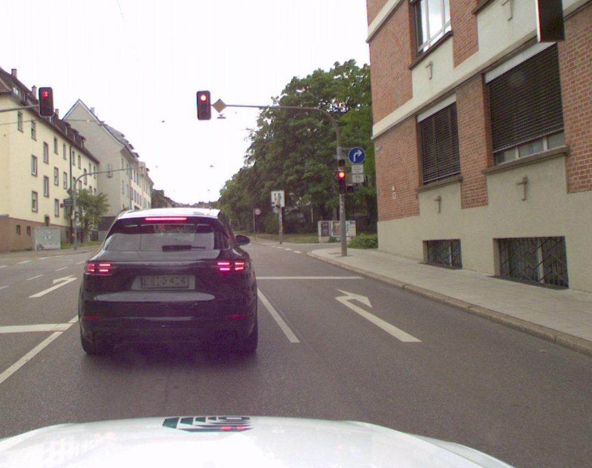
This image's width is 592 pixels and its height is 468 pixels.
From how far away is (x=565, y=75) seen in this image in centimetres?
1038

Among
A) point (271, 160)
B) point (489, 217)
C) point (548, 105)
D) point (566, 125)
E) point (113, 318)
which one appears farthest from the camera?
point (271, 160)

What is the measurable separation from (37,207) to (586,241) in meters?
39.9

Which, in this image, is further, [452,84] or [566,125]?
[452,84]

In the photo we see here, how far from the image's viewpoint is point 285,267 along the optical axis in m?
16.9

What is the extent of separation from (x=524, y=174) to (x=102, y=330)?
928 cm

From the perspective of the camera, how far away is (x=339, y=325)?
25.6 ft

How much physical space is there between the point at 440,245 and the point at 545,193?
5.32 m

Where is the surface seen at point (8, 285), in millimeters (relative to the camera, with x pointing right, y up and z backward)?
(-7659, -1359, -13048)

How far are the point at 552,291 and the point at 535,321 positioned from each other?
264 centimetres

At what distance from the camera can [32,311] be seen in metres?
8.46

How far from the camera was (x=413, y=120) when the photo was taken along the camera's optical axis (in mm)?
16947

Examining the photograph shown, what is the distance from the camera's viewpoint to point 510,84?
1228cm

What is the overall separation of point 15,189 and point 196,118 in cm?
2346

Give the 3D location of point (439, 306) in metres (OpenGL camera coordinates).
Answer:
(2.29, -1.19, -9.71)

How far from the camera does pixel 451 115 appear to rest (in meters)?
15.0

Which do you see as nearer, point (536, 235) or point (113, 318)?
point (113, 318)

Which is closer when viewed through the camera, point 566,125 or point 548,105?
point 566,125

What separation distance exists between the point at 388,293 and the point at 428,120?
6.94 metres

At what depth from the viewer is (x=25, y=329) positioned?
7123mm

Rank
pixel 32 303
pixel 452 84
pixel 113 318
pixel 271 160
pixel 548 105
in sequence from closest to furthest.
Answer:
pixel 113 318 → pixel 32 303 → pixel 548 105 → pixel 452 84 → pixel 271 160

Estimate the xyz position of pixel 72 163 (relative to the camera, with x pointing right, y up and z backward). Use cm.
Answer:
(-2343, 716, -5197)

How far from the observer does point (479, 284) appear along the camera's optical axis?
11338mm
